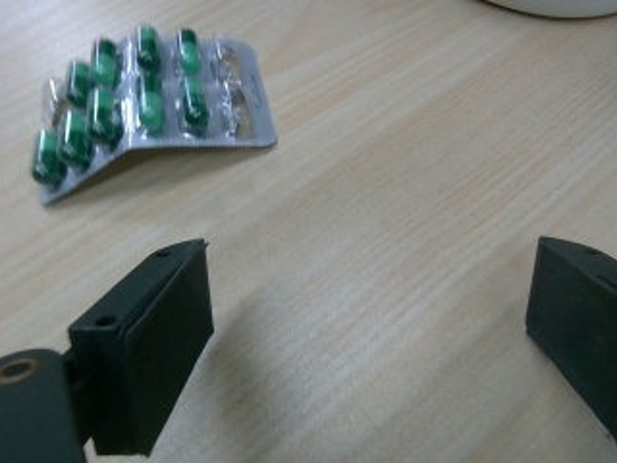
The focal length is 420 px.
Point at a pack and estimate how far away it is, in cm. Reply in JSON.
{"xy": [137, 95], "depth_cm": 13.1}
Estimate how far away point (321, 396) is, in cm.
10.2
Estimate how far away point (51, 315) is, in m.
0.118
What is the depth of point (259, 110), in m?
0.148
